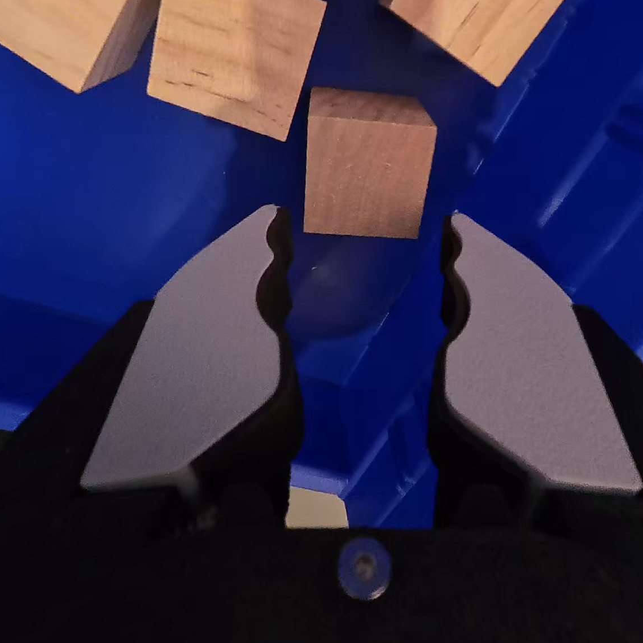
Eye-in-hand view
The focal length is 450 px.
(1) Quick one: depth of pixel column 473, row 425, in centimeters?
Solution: Close to 6.9 centimeters.
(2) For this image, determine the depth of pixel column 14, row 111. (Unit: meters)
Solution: Approximately 0.163 meters.
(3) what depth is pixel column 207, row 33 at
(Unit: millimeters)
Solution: I'd estimate 110 millimeters.
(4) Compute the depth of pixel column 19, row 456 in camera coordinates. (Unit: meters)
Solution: Roughly 0.071 meters from the viewpoint.
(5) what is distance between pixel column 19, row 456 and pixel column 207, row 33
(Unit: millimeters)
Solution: Estimated: 101 millimeters.
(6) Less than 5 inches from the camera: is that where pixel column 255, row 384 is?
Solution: yes
